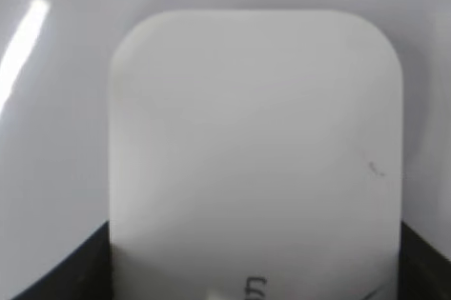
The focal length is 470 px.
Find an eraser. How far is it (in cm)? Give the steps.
Pixel: (255, 184)
Edges: (110, 201), (401, 201)
Span in pixels = 401 − 110 = 291 px
Physical span ≈ 6.1 cm
Distance from the camera = focal length × physical span ÷ span in pixels = 470 × 6.1 ÷ 291 = 9.9 cm
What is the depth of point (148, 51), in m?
0.097
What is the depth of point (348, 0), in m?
0.115
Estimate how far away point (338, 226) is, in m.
0.098
